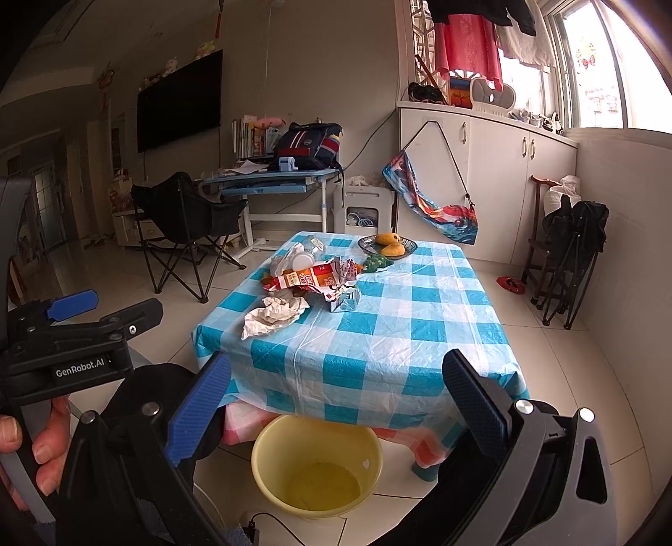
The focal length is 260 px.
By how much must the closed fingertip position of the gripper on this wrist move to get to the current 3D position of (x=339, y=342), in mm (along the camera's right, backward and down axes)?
(3, -220, 47)

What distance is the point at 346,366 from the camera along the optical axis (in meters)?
0.314

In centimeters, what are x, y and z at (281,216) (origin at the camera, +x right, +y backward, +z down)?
(-37.3, -168.9, -44.6)

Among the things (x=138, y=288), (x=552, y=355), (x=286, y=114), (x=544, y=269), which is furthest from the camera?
(x=286, y=114)

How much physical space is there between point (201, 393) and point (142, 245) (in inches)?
59.04

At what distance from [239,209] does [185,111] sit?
51.90 inches

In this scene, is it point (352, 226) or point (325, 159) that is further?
point (352, 226)

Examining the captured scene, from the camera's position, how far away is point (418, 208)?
1.334 meters

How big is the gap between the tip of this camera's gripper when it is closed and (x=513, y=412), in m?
0.088

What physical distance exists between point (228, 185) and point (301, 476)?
1511 millimetres

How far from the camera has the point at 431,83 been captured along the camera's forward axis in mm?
1309

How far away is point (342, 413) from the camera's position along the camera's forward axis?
372 millimetres

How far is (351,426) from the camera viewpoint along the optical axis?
418 mm

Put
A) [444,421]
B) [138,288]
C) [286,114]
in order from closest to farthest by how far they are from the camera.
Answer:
[444,421], [138,288], [286,114]

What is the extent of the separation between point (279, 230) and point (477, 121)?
154.6 centimetres

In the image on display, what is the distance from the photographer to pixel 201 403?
0.262ft

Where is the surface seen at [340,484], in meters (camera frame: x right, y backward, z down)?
(0.010, -0.476, 0.481)

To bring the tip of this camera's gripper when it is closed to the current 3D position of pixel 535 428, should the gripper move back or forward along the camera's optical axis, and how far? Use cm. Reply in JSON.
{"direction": "back", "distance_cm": 7.6}

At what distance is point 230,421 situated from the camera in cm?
39.4

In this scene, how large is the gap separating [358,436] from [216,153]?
6.966 ft

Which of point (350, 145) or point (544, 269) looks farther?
point (350, 145)

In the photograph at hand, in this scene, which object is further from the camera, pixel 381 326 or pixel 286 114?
pixel 286 114

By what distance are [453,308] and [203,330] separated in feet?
1.365

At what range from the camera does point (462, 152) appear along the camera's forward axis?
117.0 cm

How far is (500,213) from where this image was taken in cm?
126.7

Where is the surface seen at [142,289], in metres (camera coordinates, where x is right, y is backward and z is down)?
(-1.253, -1.329, 0.048)

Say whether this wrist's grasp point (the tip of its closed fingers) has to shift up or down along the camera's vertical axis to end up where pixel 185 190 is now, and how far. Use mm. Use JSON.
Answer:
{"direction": "up", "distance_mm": 440}
